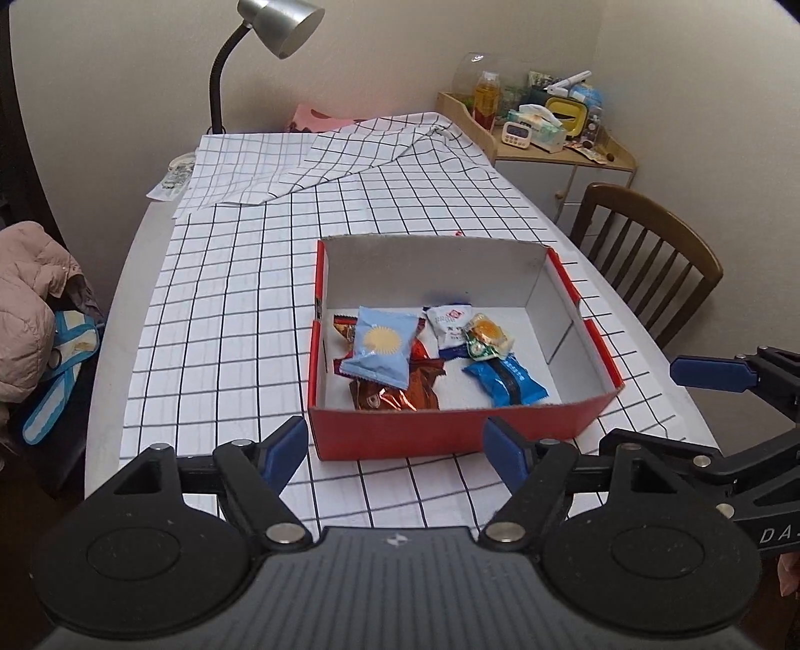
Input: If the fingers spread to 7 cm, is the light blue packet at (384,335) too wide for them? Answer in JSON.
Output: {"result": false}
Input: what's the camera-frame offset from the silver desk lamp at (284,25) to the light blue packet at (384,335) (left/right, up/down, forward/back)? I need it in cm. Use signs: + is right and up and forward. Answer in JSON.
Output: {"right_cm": 20.1, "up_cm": -58.5, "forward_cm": -15.2}
